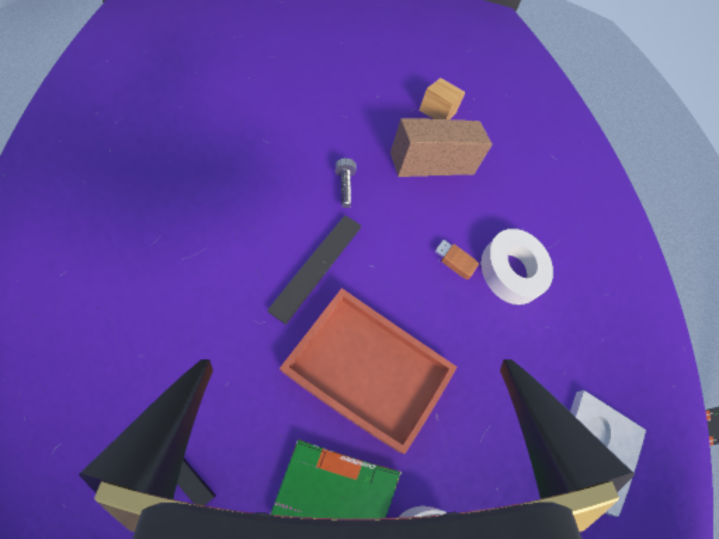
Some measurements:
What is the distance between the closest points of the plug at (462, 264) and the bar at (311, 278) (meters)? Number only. 0.066
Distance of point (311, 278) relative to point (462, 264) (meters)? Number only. 0.126
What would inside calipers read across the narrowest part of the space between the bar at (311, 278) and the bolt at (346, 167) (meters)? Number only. 0.007
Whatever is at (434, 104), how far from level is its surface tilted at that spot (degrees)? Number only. 90
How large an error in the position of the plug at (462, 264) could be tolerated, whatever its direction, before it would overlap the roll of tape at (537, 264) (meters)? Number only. 0.006
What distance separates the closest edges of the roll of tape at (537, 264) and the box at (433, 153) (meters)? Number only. 0.077
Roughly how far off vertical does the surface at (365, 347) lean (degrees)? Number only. 90
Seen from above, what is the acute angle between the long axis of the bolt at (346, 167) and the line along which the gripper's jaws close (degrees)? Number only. 88
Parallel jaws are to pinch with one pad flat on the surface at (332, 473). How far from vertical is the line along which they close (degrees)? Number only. 0
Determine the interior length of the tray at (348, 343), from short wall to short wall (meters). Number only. 0.095
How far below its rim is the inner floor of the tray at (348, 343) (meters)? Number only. 0.010
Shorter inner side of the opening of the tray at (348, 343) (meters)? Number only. 0.065
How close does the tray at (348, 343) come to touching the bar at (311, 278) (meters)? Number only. 0.018
